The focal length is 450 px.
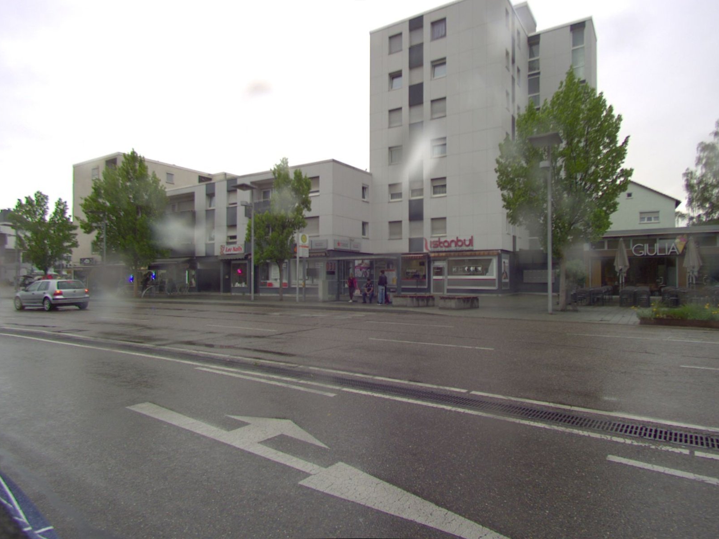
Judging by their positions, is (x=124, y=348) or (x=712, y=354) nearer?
(x=712, y=354)

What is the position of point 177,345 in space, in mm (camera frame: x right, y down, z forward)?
(-3937, 1603, 9728)

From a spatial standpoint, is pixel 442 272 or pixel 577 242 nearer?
pixel 577 242

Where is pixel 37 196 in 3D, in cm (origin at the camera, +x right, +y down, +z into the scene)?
(-3014, -668, 4222)

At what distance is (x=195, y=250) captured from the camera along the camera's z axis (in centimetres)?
3832

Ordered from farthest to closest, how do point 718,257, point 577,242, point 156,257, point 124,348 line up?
point 156,257 > point 718,257 > point 577,242 > point 124,348

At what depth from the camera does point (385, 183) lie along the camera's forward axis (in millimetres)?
33897

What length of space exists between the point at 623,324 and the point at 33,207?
48294 millimetres

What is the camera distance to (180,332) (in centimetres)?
1239

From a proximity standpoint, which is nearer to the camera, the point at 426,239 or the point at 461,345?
the point at 461,345

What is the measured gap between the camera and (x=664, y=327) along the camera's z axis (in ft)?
38.7

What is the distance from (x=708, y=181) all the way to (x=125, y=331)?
6801 cm

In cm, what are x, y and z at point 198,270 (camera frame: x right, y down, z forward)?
(-1375, 4, 3841)

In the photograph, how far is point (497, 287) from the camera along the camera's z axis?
95.5ft

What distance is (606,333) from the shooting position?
10758 mm

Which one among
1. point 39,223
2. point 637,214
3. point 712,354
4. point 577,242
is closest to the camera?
point 712,354

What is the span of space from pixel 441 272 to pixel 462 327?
21111 mm

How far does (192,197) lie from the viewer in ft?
132

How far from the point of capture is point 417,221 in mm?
32509

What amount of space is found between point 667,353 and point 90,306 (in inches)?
892

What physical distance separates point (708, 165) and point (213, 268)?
6050cm

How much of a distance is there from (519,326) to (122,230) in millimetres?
32294

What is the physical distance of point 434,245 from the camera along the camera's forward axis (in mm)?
31516
